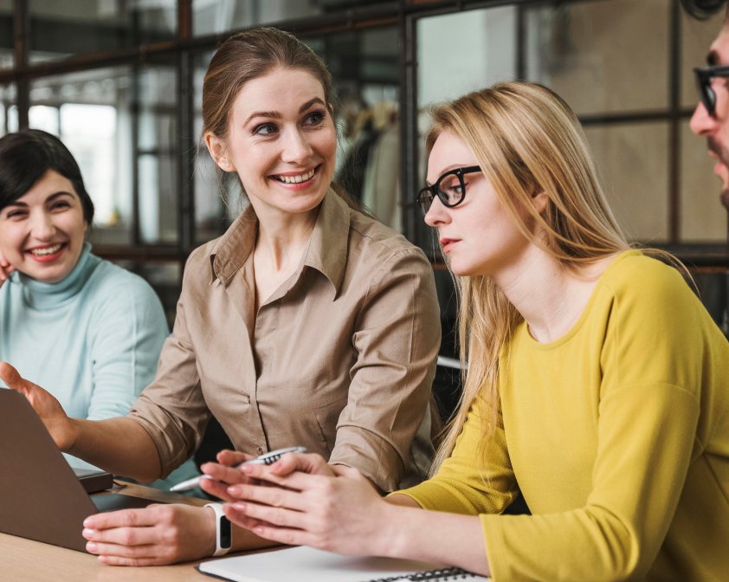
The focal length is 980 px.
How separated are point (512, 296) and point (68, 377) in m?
1.35

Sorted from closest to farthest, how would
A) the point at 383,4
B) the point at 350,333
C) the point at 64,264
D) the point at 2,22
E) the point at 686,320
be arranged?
the point at 686,320 < the point at 350,333 < the point at 64,264 < the point at 383,4 < the point at 2,22

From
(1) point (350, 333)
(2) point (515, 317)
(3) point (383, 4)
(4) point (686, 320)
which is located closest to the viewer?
(4) point (686, 320)

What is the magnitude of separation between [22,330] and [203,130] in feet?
2.67

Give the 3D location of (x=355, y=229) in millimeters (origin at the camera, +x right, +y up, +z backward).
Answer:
(-17, 119, -1882)

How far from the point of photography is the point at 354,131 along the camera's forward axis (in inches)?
180

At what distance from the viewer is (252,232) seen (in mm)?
2006

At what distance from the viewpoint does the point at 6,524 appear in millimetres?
1473

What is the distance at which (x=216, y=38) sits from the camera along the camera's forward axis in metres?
3.40

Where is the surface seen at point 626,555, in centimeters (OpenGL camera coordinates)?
(30, -30, -112)

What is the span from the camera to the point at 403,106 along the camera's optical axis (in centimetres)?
291

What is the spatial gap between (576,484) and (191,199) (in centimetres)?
256

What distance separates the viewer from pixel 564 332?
1347mm

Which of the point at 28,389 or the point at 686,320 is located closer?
the point at 686,320

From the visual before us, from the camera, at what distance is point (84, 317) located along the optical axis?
2.38 m

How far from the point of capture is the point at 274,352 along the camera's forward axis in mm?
1826

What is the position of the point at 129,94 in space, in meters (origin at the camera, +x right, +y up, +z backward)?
(-1.03, 0.86, -4.30)

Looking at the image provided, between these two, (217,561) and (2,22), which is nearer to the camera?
(217,561)

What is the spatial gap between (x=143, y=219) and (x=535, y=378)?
309cm

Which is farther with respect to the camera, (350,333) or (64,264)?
(64,264)

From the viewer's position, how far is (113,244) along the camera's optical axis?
407cm

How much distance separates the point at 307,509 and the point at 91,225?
5.45 ft

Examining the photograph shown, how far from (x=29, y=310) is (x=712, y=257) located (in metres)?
1.71
